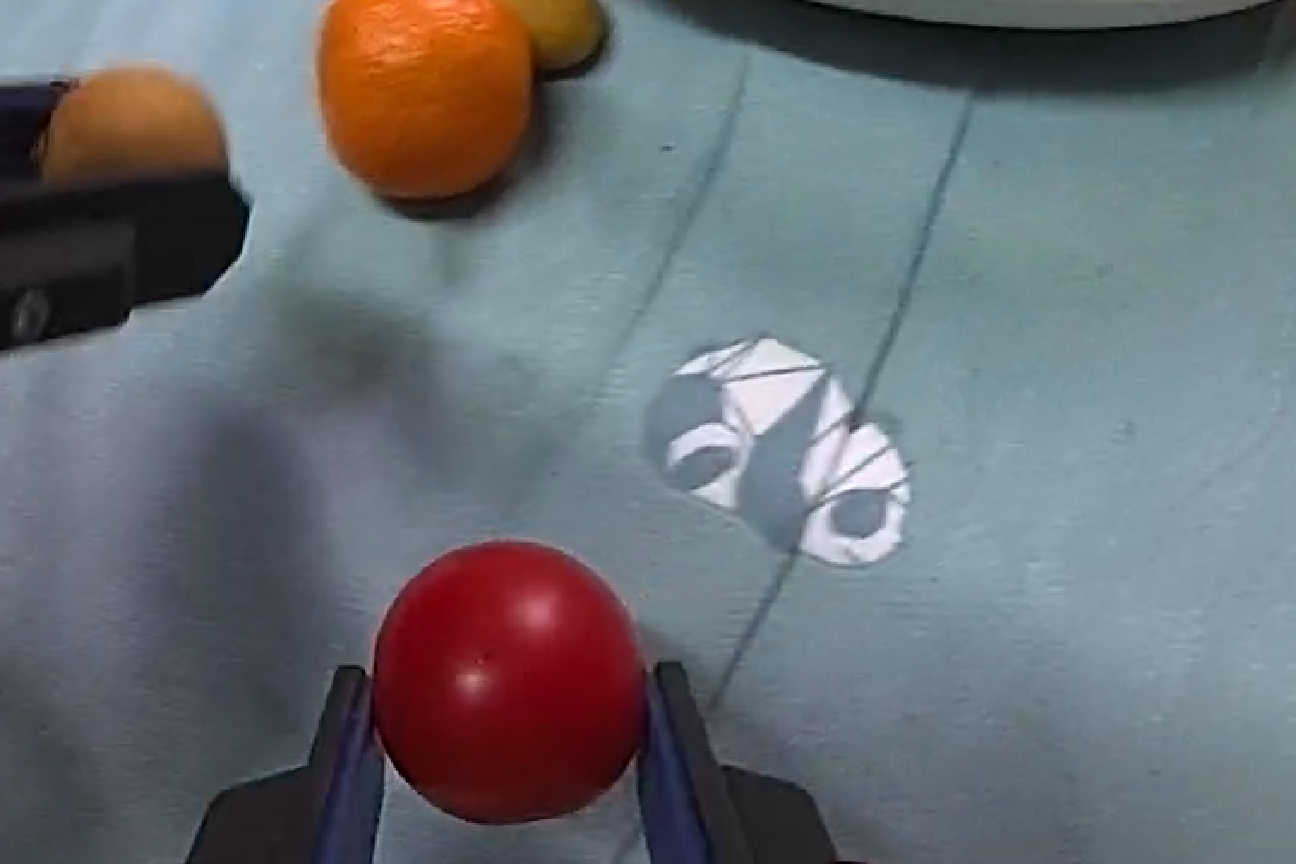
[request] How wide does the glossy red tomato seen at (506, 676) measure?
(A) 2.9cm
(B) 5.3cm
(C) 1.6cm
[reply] (A)
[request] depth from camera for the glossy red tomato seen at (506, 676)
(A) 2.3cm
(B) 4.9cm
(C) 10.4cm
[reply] (C)
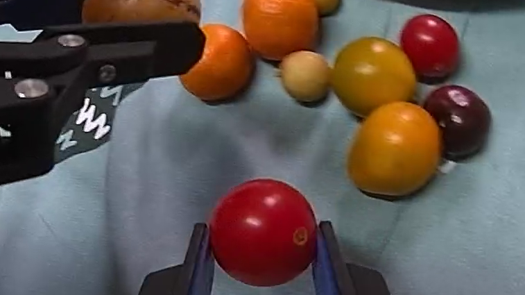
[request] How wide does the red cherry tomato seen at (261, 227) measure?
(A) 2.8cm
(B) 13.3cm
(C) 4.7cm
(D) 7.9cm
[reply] (A)
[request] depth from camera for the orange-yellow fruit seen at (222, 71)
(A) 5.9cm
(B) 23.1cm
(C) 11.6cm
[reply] (B)
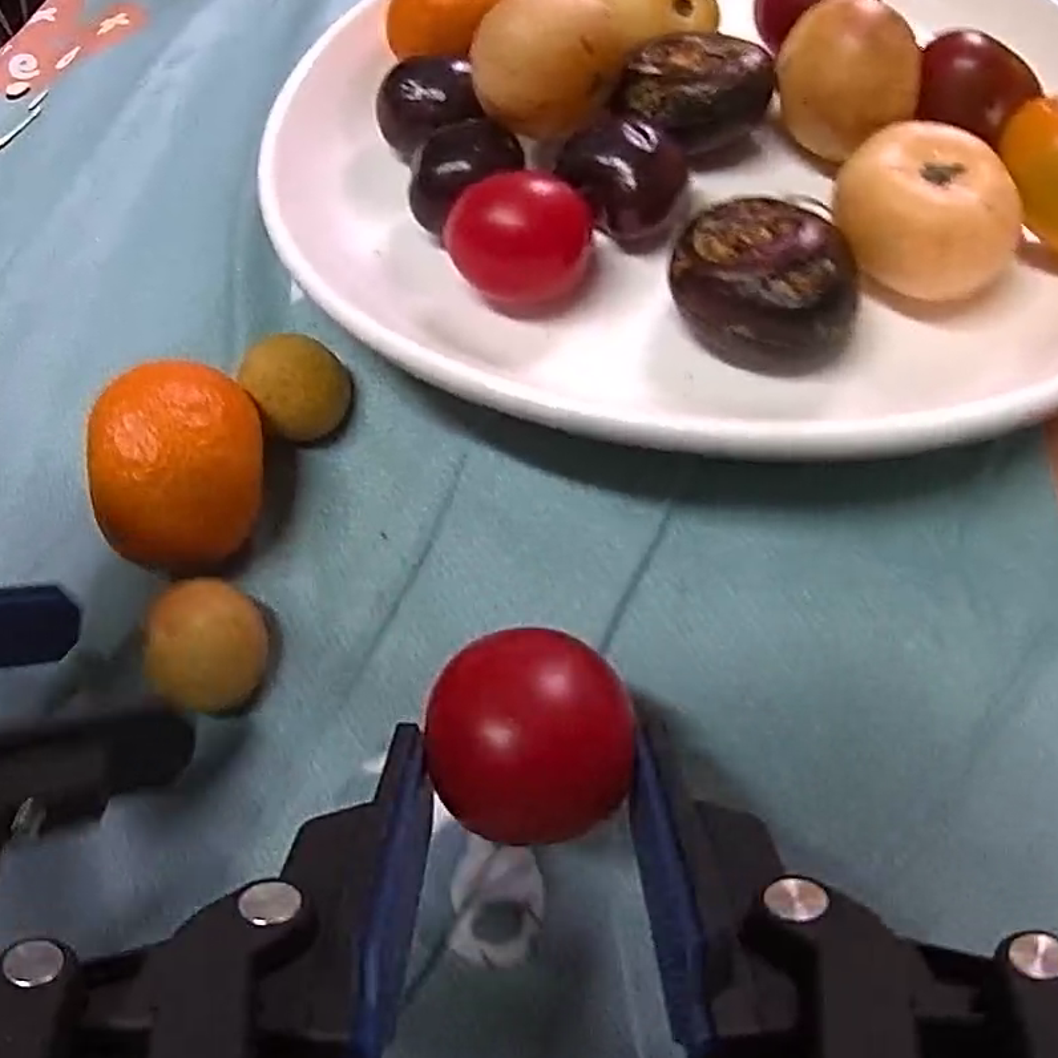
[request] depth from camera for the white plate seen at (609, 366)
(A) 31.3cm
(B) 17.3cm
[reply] (B)
